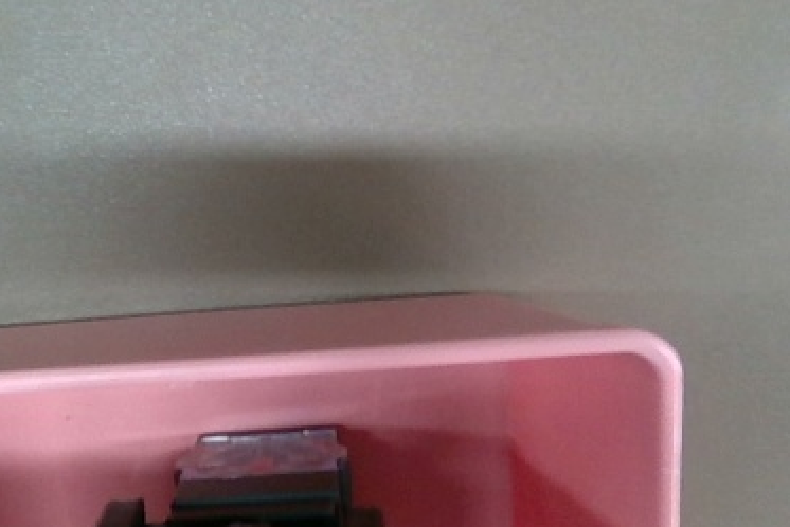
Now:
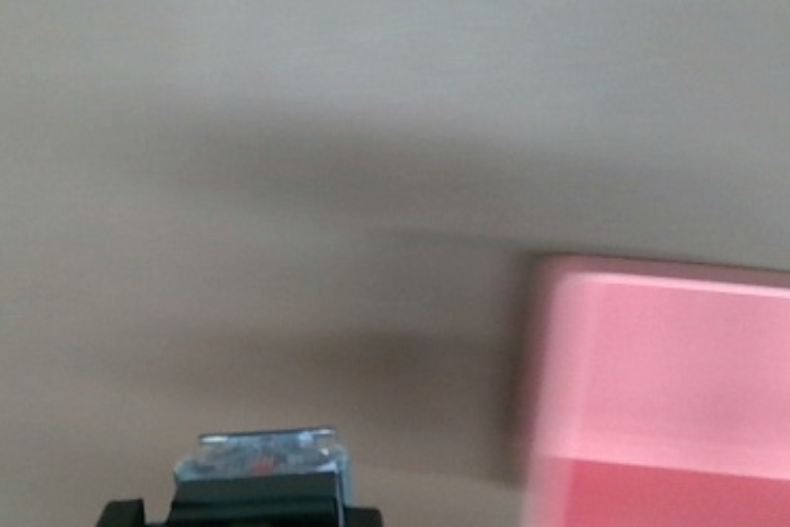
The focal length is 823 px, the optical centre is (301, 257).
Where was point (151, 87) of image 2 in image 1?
out of view
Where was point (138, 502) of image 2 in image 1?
on the gripper
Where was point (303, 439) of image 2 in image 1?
moved
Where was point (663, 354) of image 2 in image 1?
hidden
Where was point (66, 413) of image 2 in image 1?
out of view
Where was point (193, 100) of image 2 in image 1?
out of view
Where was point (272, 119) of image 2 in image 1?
out of view
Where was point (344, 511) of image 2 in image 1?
on the gripper
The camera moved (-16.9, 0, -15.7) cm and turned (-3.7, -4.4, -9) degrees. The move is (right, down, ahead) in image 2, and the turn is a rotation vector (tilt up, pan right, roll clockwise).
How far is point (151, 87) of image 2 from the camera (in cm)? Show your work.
In image 1: out of view, so can't triangulate
Depth by eye ≈ 35.2 cm
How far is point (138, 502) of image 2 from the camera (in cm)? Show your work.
In image 1: it moves with the camera, so can't triangulate
Depth by eye ≈ 15.8 cm
